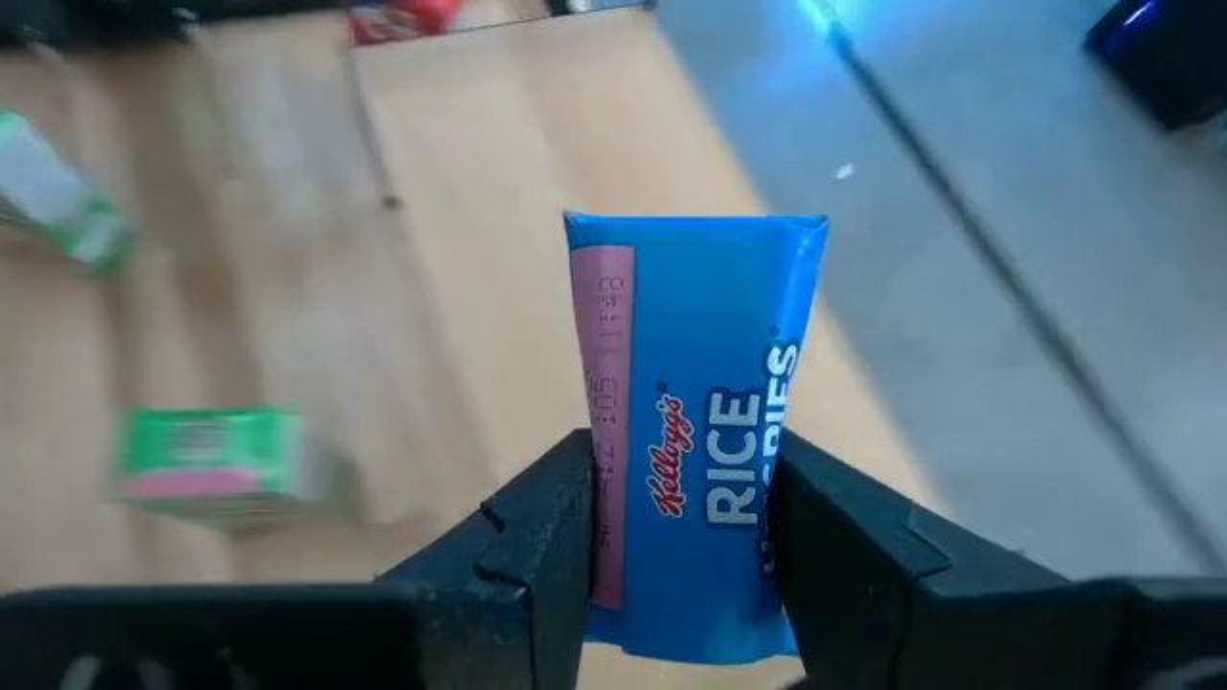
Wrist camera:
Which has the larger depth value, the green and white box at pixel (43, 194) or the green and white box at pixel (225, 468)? green and white box at pixel (43, 194)
